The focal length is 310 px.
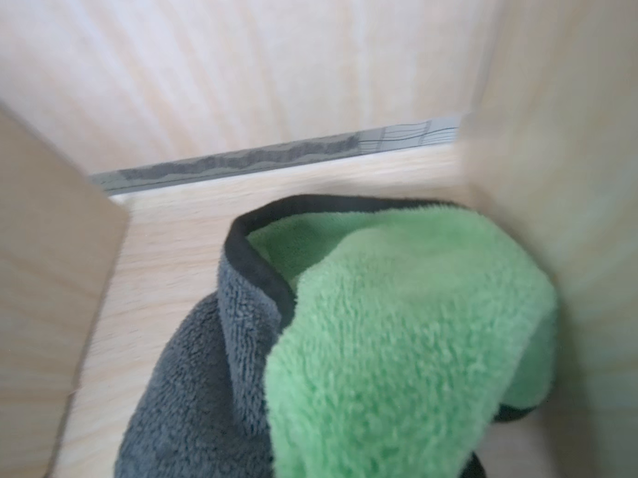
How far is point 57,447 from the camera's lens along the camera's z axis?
0.432 feet

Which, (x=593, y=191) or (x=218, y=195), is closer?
(x=593, y=191)

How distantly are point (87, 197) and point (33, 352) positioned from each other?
2.72 inches

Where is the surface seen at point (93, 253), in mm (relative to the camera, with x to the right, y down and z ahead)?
(-112, 7, 159)

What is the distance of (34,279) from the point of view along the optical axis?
0.132m

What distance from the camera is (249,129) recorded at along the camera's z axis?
0.459 ft

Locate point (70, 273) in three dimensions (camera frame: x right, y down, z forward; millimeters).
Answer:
(-113, 15, 147)

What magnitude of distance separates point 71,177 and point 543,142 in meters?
0.192

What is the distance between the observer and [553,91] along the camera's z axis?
7.4 centimetres

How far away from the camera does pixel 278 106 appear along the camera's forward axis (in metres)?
0.132

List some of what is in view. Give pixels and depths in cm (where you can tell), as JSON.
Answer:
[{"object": "shelf board", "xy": [180, 250], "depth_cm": 16.6}, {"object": "cloth", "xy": [372, 347]}]

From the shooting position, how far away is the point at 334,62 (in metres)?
0.116

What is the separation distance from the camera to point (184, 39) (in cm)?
10.9

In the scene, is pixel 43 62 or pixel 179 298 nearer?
pixel 43 62

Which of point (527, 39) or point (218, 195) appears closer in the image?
point (527, 39)

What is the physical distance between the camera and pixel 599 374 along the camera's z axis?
0.229 feet

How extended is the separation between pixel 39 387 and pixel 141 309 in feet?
0.142
